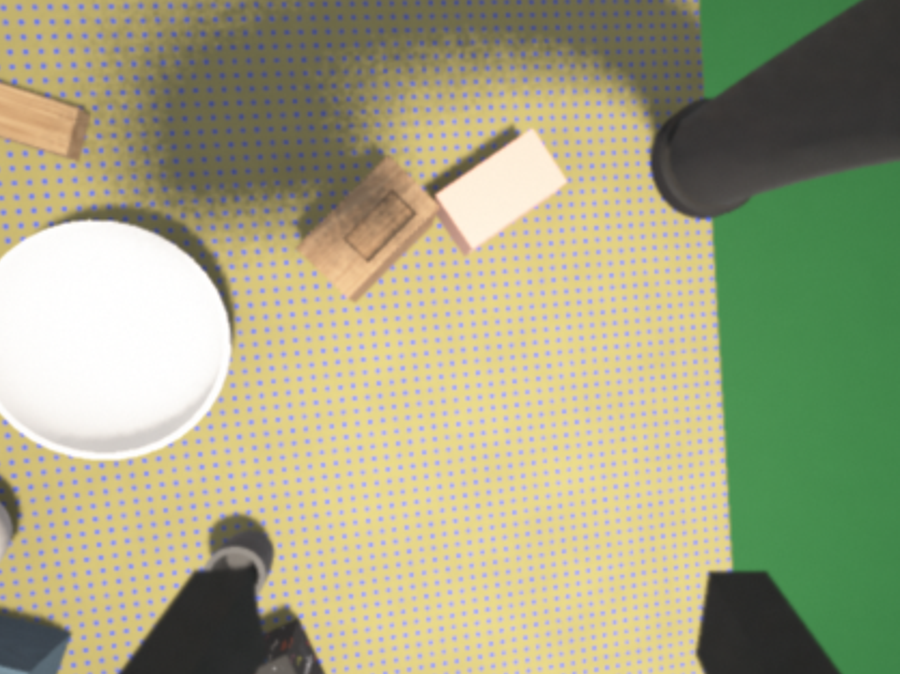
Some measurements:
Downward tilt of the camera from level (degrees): 85°
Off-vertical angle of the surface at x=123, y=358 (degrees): 90°
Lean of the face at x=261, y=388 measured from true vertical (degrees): 90°
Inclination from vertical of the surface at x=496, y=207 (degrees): 90°
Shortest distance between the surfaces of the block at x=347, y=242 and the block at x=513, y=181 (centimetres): 0.6 cm
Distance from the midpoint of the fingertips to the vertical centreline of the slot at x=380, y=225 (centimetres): 11.1 cm
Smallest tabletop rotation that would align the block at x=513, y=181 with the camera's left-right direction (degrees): 36°
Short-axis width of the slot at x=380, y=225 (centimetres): 2.2 cm
